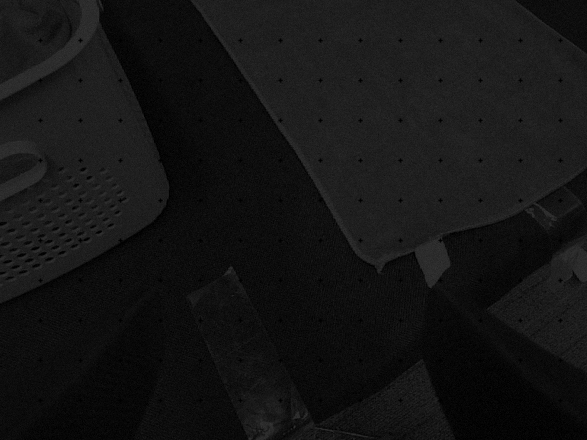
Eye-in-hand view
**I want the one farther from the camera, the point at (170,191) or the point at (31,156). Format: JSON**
{"value": "point at (170,191)"}

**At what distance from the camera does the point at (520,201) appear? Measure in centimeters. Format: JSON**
{"value_cm": 38}

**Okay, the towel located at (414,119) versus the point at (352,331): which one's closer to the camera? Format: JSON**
{"value": "point at (352,331)"}

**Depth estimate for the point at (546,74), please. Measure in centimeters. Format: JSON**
{"value_cm": 46}

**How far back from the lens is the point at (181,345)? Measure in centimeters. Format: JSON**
{"value_cm": 34}

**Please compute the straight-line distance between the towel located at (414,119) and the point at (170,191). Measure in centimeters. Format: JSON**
{"value_cm": 24}

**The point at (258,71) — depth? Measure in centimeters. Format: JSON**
{"value_cm": 49}

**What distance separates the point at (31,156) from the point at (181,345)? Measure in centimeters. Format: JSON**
{"value_cm": 17}

